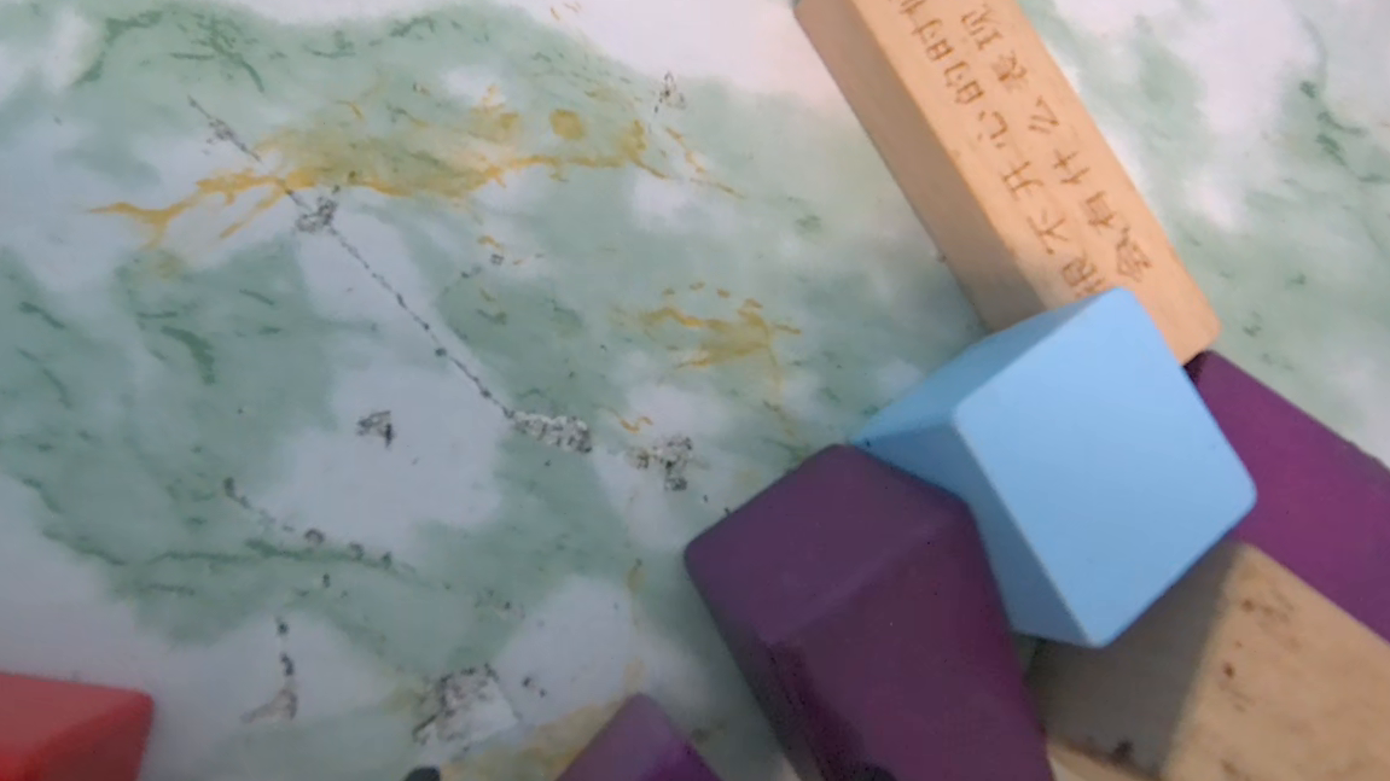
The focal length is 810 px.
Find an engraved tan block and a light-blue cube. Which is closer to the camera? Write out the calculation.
Engraved tan block: pixel (1024, 198), depth ≈ 11.9 cm
Light-blue cube: pixel (1065, 430), depth ≈ 9.6 cm
Compare the depths: 9.6 < 11.9
Closer to the camera: light-blue cube
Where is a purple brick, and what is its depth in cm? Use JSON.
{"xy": [848, 586], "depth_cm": 9.7}
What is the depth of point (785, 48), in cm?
13.3
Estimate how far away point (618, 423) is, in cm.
11.7
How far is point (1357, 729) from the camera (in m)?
0.098
